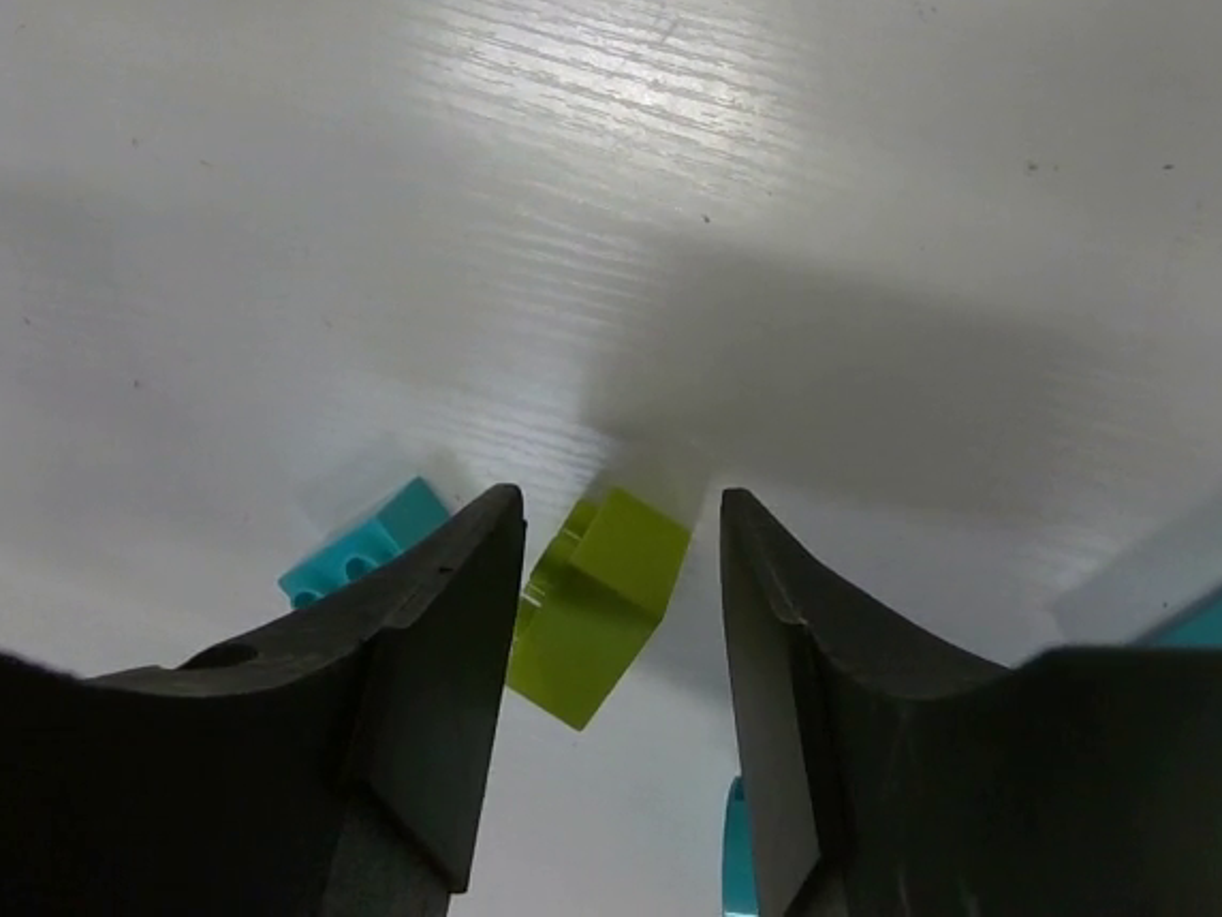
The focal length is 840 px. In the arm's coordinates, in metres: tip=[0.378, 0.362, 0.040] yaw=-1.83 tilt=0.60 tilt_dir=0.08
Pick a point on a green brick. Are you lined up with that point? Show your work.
Green brick: pixel (594, 608)
Spot straight below the gripper: (645, 464)
Offset right in the image ≈ -0.002 m
Offset up in the image ≈ -0.016 m
Image right, in the arm's axes = (cos(yaw), sin(yaw)) = (cos(-1.83), sin(-1.83)) = (-0.256, -0.967)
Image up, in the arm's axes = (-sin(yaw), cos(yaw)) = (0.967, -0.256)
Move = offset right · image right + offset up · image up = -0.002 · (-0.256, -0.967) + (-0.016) · (0.967, -0.256) = (-0.015, 0.006) m
Target = tip + move = (0.378, 0.362) + (-0.015, 0.006) = (0.363, 0.368) m
Length of the move = √((-0.015)² + 0.006²) = 0.016 m
Lined up (within 0.02 m)? 0.016 < 0.02, so yes
